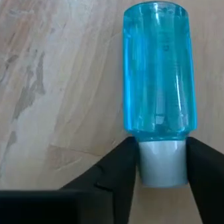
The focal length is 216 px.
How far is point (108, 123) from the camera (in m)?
0.106
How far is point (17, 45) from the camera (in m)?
0.104
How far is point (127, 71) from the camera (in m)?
0.100
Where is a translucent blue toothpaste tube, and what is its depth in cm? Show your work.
Location: (158, 71)
Opposite edges: (158, 1), (161, 187)
Size in the image = √((161 - 158)² + (187 - 1)²) = 186 px
Real size ≈ 8.4 cm
Depth = focal length × real size / size in the image = 216 × 8.4 / 186 = 9.8 cm
